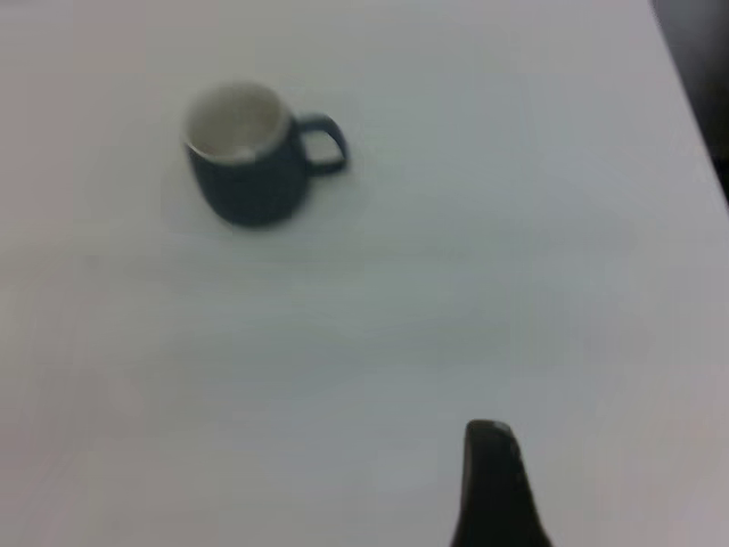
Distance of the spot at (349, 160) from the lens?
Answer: 60.4 centimeters
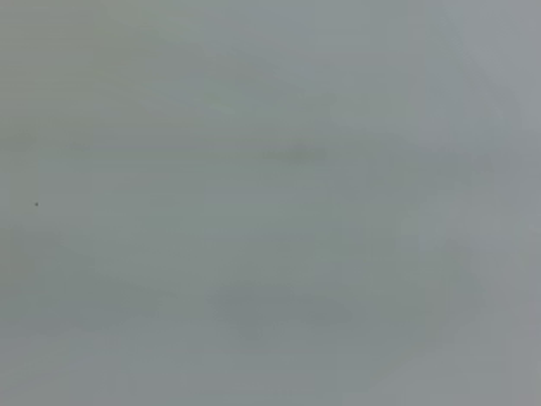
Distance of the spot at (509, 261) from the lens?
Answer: 52.9 centimeters
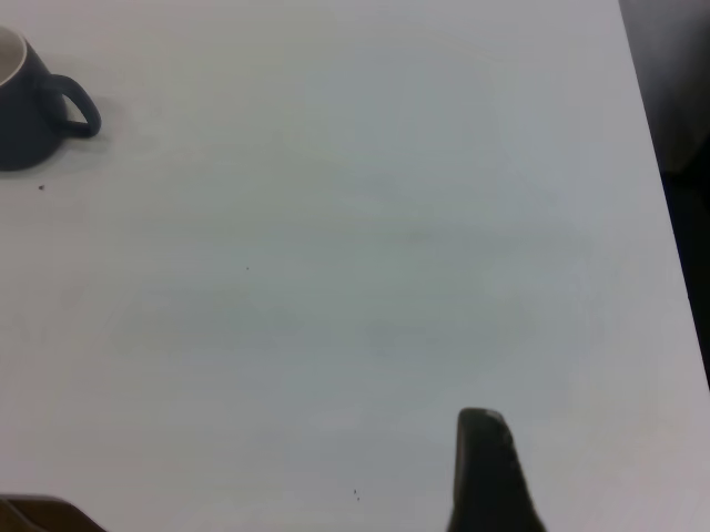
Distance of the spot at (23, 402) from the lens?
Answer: 47.5 centimeters
